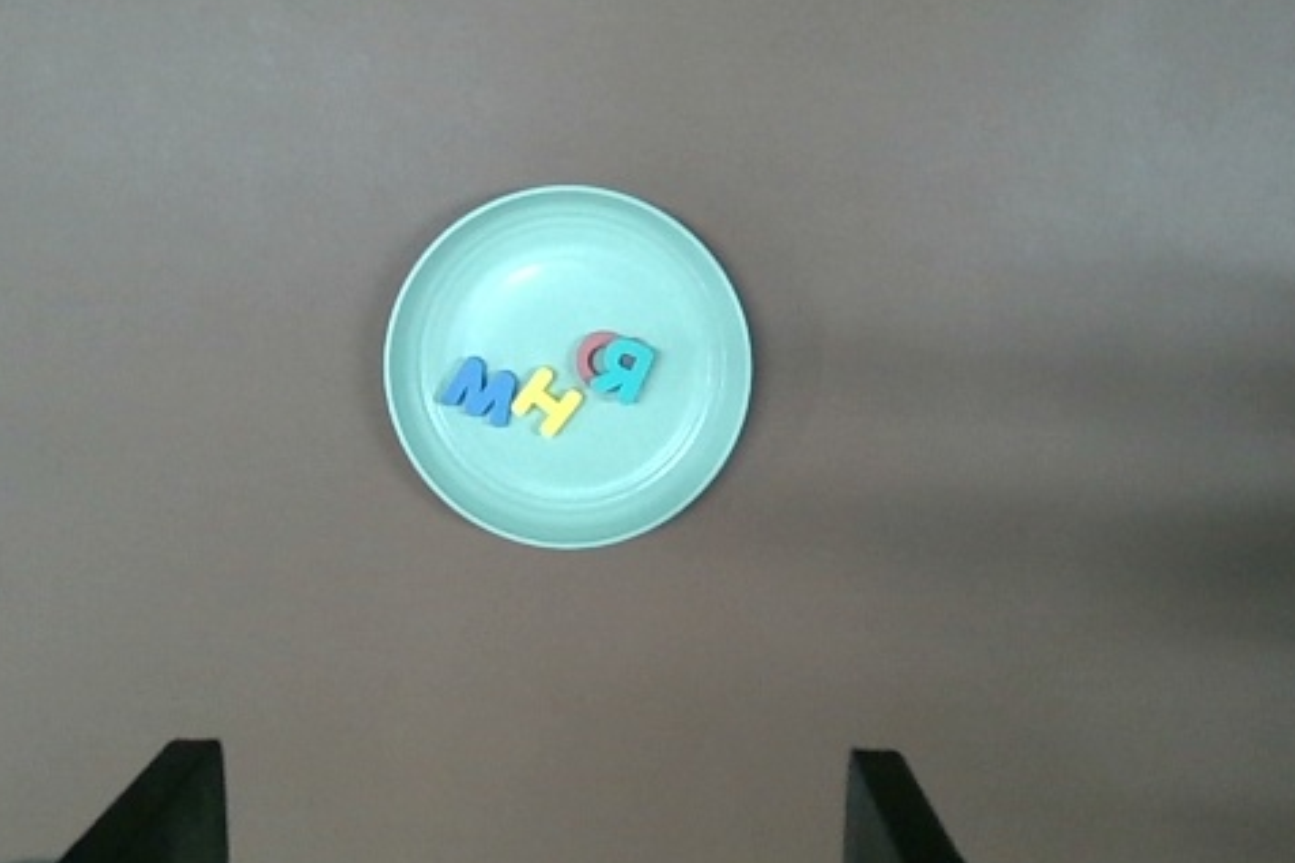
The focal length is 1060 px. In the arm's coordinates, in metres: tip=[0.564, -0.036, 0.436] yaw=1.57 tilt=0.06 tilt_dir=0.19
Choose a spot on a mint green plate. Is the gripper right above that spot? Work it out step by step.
Mint green plate: pixel (545, 268)
Going straight down, the gripper lands at: (578, 403)
Error right in the picture ~ -0.016 m
Error up in the picture ~ 0.076 m
Picture right, in the arm's axes = (cos(yaw), sin(yaw)) = (cos(1.57), sin(1.57)) = (0.001, 1.000)
Picture up, in the arm's axes = (-sin(yaw), cos(yaw)) = (-1.000, 0.001)
Move = error right * picture right + error up * picture up = -0.016 * (0.001, 1.000) + 0.076 * (-1.000, 0.001) = (-0.076, -0.016) m
Goal = tip + move = (0.564, -0.036) + (-0.076, -0.016) = (0.488, -0.052) m
Length of the move = sqrt((-0.076)**2 + (-0.016)**2) = 0.078 m
Lined up (within 0.02 m)? 0.078 >= 0.02, so no
